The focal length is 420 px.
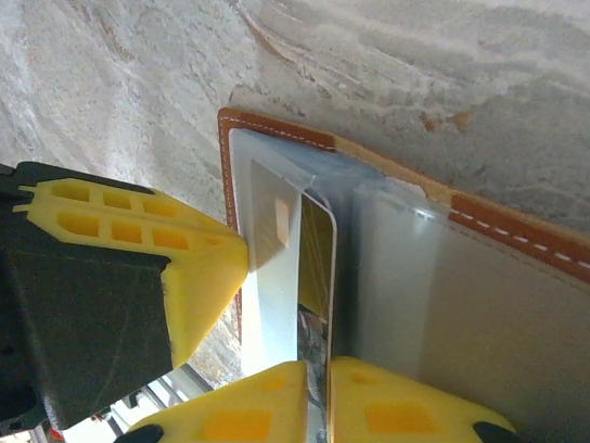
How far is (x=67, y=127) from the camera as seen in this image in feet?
0.865

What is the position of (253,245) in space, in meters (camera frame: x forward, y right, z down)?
(0.136, -0.013, 0.008)

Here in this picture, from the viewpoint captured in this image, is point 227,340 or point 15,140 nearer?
point 227,340

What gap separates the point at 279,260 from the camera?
0.394 feet

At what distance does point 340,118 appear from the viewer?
0.366 feet

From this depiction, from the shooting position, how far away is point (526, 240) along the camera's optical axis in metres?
0.070

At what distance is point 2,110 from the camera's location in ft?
1.201

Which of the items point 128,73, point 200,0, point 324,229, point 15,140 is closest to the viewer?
point 324,229

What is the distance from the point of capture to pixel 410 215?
0.084 metres

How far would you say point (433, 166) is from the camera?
97 millimetres

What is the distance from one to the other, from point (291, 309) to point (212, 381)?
136 millimetres

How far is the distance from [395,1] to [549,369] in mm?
79

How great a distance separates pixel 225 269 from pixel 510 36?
0.312 ft

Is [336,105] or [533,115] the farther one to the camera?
[336,105]

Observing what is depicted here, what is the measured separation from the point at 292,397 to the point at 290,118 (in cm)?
7.9

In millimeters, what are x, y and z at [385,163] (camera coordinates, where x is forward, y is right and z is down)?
(99, 22, -14)

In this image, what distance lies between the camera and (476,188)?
0.297ft

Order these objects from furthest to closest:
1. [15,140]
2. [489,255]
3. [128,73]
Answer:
[15,140], [128,73], [489,255]

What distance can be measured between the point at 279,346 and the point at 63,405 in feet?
0.194

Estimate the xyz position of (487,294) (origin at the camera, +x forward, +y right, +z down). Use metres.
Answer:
(0.075, 0.035, 0.013)

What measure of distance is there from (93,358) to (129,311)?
0.016 metres

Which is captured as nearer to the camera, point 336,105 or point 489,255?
point 489,255

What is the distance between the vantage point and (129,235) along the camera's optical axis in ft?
0.394
